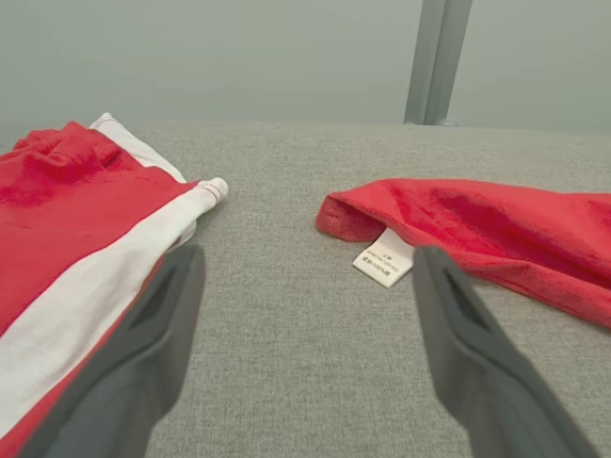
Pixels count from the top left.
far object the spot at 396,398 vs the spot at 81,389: the spot at 396,398
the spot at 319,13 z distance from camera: 724 mm
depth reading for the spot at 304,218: 329 mm
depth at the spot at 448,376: 83 mm
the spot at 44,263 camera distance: 241 mm
